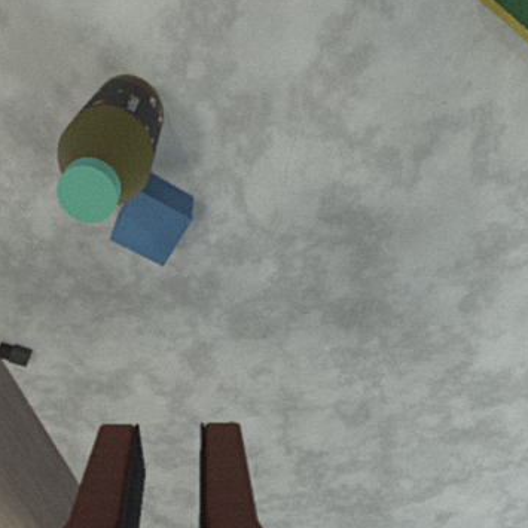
How big is the gap between the gripper tips and the plug? Answer: 439mm
Looking at the image, is pixel [345, 249] situated on the gripper's left or right? Answer: right
How far should the end effector advance along its axis to be level with the bottle? Answer: 187mm
How long is a straight line from the fingertips to the cube at [153, 220]? Answer: 294mm
How far ahead of your fingertips is pixel [292, 150], counting only the way the gripper faces? Answer: 335mm
What distance along the pointing axis separates the jaws from pixel [345, 249]? Answer: 336mm
